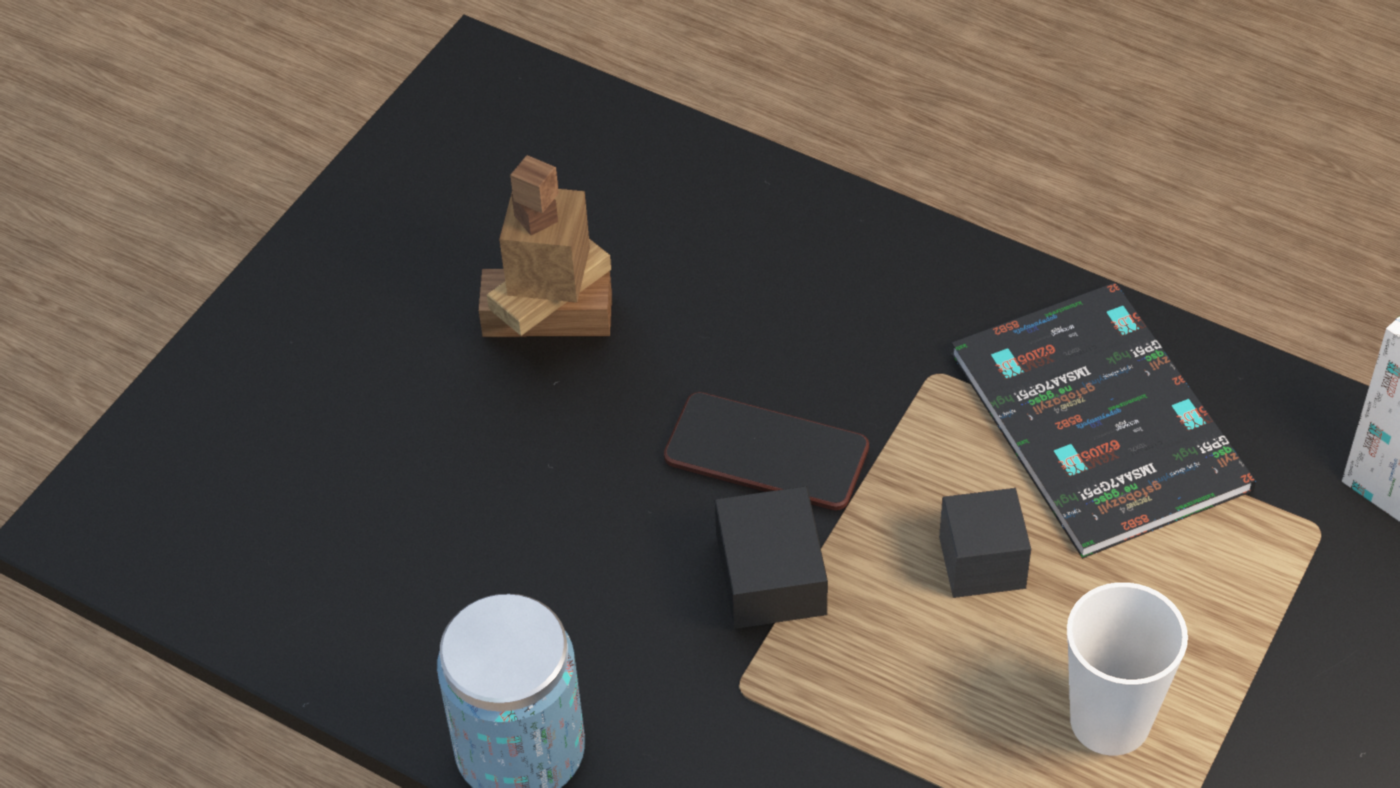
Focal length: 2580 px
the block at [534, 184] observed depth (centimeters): 184
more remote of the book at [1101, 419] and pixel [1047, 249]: pixel [1047, 249]
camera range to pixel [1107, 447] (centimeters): 187
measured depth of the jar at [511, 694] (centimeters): 163
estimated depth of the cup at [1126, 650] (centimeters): 173
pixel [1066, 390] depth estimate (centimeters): 191
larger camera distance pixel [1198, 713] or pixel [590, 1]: pixel [590, 1]
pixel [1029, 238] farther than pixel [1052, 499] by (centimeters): 104
